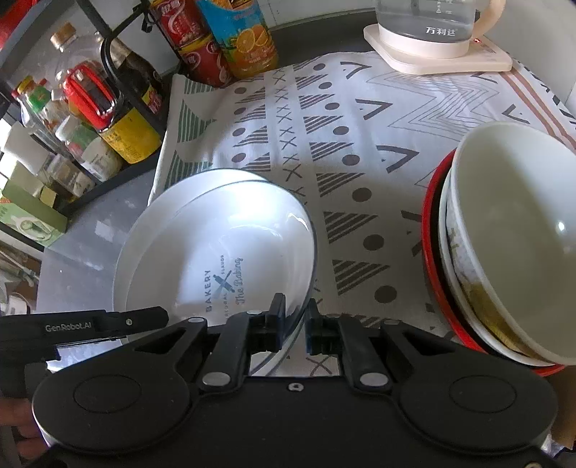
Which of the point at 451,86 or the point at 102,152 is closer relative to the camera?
the point at 451,86

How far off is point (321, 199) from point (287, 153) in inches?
2.97

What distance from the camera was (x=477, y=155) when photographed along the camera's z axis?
0.133m

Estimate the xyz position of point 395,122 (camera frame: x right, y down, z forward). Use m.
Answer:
(0.116, -0.134, 0.277)

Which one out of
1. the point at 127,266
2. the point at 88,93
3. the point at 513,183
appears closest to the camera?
the point at 513,183

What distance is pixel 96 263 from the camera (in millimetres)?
328

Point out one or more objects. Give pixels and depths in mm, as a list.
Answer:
- orange juice bottle (242,36): 306 mm
- patterned cloth (360,145): 276 mm

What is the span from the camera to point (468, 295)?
0.110 metres

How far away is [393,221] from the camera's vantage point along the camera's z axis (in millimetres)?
234

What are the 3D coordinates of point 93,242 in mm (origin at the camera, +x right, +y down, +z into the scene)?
(-329, 9, 348)

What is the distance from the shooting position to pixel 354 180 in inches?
10.18

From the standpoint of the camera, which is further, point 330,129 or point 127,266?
point 330,129

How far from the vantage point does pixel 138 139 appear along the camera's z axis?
1.001 ft

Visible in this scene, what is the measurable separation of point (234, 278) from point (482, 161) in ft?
0.631

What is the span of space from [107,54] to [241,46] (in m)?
0.202

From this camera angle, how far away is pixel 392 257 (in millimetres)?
223

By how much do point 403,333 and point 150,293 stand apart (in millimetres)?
198

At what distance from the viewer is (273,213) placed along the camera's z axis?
19.2 cm
